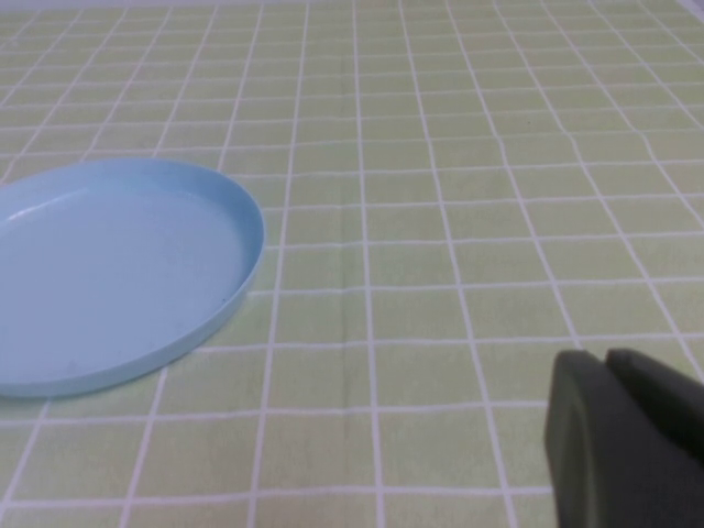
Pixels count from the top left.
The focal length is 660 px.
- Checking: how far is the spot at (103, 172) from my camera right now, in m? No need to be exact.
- Approx. 0.41 m
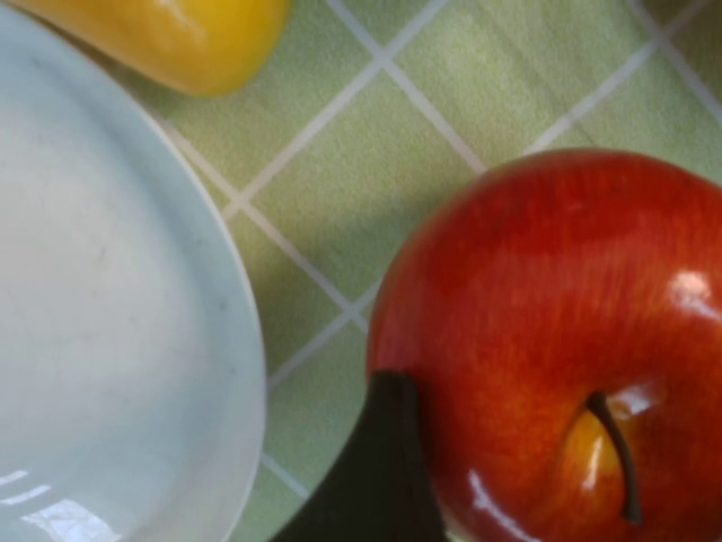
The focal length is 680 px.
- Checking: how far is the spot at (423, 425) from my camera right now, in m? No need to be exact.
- Approx. 0.11 m
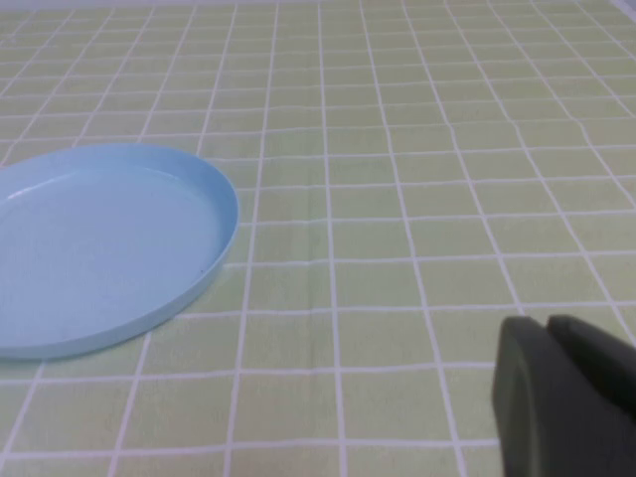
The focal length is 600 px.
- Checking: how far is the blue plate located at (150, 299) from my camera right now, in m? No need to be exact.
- Approx. 0.32 m
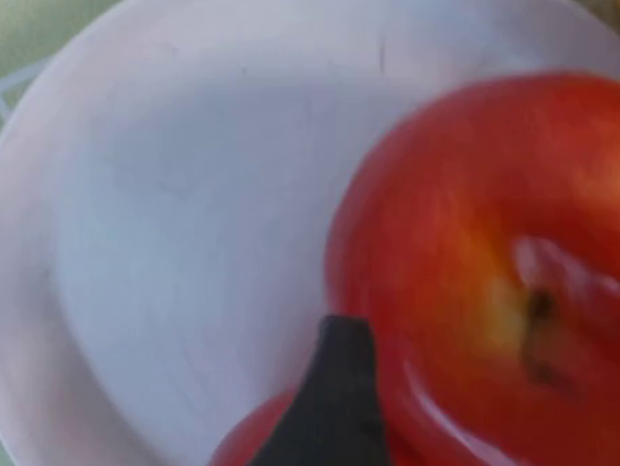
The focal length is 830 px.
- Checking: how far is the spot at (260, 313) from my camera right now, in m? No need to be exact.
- Approx. 0.22 m
